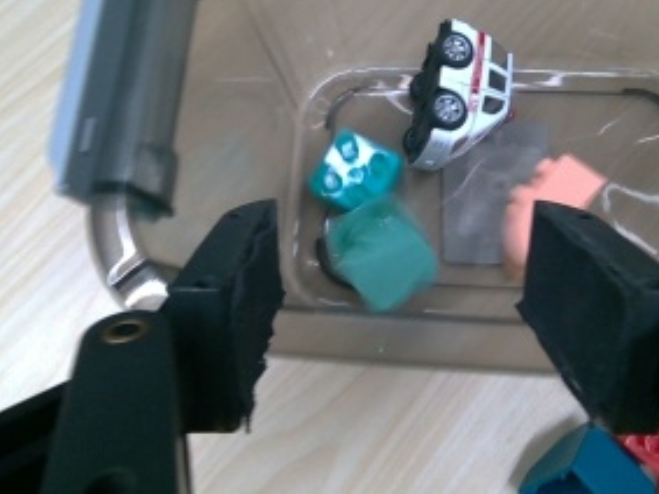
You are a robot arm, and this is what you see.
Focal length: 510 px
(1) Which direction should a lid resting on the white toy car be shifted in the image to cover the turquoise brick at pixel (357, 168) instead, right or left?
(a) left
(b) right
Solution: (a)
(2) If a robot sorting these two by position mixed up its rule and ordered them left-to-right instead of right-to-left, which comes first, the white toy car or the turquoise brick at pixel (357, 168)?
(a) the white toy car
(b) the turquoise brick
Solution: (b)
